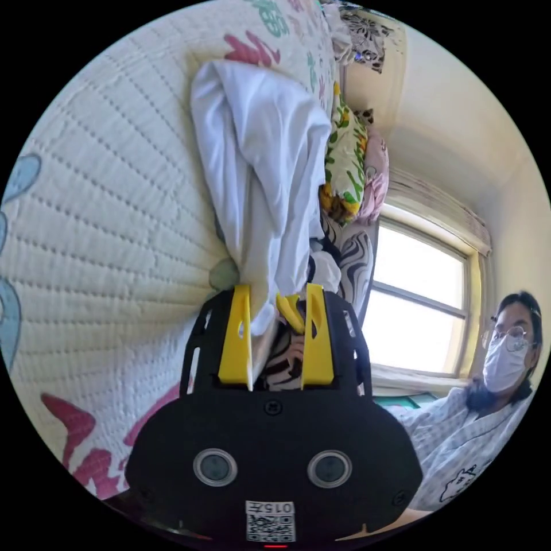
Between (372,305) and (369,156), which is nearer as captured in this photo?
(369,156)

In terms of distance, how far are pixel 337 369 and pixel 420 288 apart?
1813 mm

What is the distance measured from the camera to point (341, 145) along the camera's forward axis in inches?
25.41

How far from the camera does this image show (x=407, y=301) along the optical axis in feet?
4.012

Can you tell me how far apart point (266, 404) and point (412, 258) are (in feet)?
6.094

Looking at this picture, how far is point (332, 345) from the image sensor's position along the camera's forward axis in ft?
0.242

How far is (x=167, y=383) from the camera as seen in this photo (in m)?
0.093

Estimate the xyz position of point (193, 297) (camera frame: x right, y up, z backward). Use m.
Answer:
(-0.059, -0.010, -0.103)

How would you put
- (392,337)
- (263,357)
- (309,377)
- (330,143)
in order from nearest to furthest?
(309,377) < (263,357) < (330,143) < (392,337)

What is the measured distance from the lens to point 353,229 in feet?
3.663

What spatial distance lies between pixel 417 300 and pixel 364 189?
1.160 m

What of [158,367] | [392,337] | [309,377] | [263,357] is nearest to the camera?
[309,377]

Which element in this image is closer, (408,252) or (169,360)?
(169,360)

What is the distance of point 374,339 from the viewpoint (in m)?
1.220

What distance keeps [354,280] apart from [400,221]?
1.288 metres

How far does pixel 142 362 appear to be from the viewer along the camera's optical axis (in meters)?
0.068

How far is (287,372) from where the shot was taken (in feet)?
1.567

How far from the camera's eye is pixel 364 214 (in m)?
0.975

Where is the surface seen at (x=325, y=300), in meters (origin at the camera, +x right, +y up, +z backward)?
(0.031, -0.012, -0.101)

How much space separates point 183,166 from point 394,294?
1630 millimetres

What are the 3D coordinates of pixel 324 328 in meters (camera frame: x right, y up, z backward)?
(0.025, -0.025, -0.083)

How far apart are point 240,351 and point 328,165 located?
0.888 metres
